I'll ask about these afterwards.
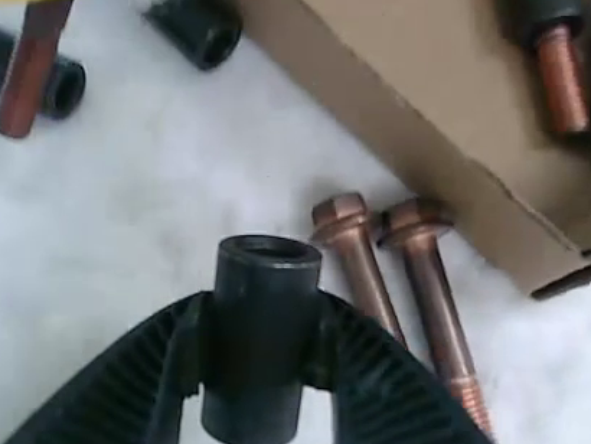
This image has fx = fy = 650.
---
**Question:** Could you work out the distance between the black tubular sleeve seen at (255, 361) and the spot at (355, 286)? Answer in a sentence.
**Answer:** My estimate is 5.5 cm.

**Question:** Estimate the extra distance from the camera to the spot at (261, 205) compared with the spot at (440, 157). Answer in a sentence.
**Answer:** Depth difference is 3.1 cm.

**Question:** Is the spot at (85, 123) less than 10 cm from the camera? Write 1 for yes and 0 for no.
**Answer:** 0

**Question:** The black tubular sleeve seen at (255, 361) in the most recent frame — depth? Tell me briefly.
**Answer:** Somewhere near 11.9 cm.

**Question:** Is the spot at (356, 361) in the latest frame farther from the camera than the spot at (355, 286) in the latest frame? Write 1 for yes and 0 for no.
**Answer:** 0

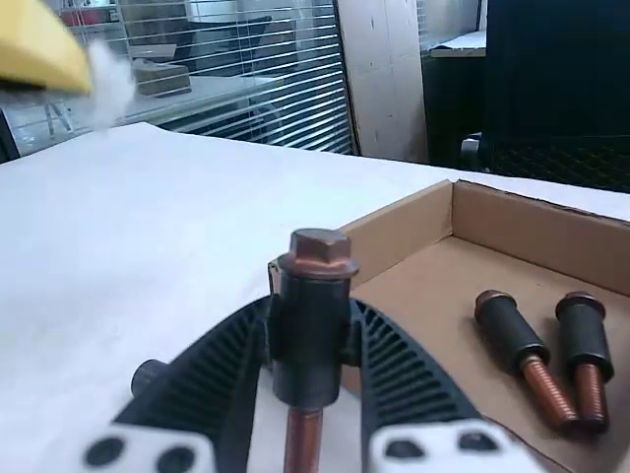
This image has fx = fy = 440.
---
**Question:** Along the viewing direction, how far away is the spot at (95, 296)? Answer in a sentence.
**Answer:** Its depth is about 28.2 cm.

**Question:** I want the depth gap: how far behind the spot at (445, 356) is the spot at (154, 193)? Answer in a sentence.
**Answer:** My estimate is 21.9 cm.

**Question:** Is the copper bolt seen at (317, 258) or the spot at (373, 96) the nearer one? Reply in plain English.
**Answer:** The copper bolt seen at (317, 258), by the look of it.

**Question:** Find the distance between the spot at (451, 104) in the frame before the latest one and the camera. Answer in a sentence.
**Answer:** Its depth is about 19.7 cm.

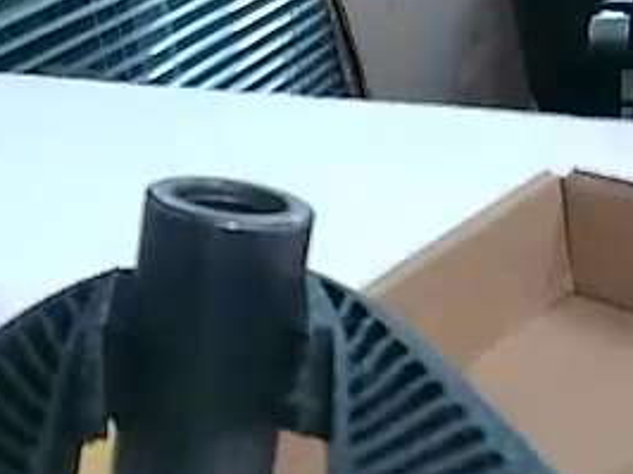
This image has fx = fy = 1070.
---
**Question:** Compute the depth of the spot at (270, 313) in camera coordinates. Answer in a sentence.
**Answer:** The depth is 12.0 cm.

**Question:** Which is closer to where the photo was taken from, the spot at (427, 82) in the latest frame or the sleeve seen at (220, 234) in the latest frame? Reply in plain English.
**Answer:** The sleeve seen at (220, 234) in the latest frame, it seems.

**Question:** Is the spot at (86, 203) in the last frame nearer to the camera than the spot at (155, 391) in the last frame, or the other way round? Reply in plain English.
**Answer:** The spot at (155, 391) in the last frame, by the look of it.

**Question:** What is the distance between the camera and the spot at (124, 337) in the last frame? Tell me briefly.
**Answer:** Estimated at 12.3 cm.

